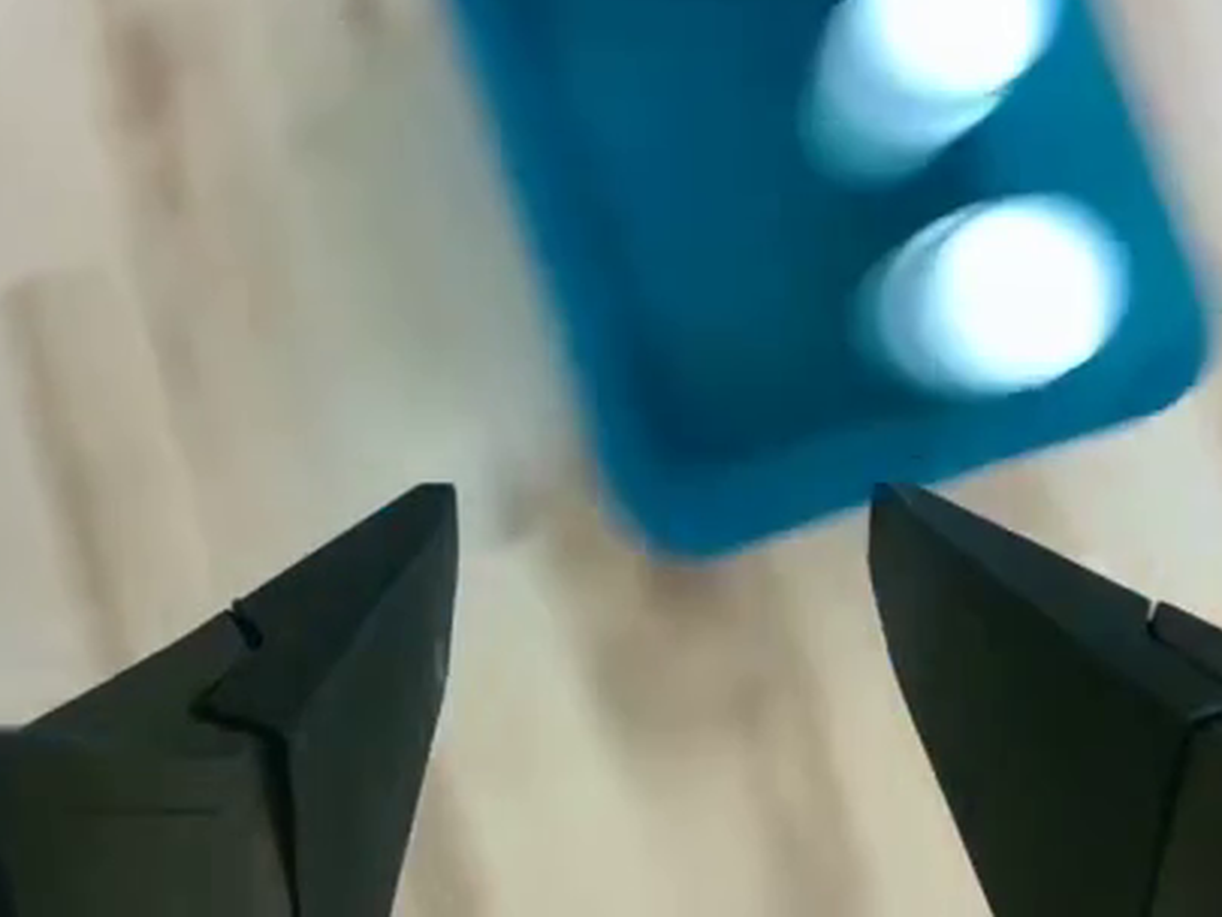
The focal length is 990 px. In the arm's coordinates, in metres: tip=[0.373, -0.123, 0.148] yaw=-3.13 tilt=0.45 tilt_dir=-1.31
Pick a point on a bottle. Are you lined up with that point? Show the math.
Bottle: pixel (942, 22)
Where the gripper would land: (700, 491)
Offset right in the image ≈ 0.048 m
Offset up in the image ≈ 0.093 m
Image right, in the arm's axes = (cos(yaw), sin(yaw)) = (cos(-3.13), sin(-3.13)) = (-1.000, -0.012)
Image up, in the arm's axes = (-sin(yaw), cos(yaw)) = (0.012, -1.000)
Move = offset right × image right + offset up × image up = 0.048 × (-1.000, -0.012) + 0.093 × (0.012, -1.000) = (-0.047, -0.094) m
Goal = tip + move = (0.373, -0.123) + (-0.047, -0.094) = (0.326, -0.217) m
Distance to move = √((-0.047)² + (-0.094)²) = 0.105 m
Lined up (within 0.02 m)? 0.105 ≥ 0.02, so no
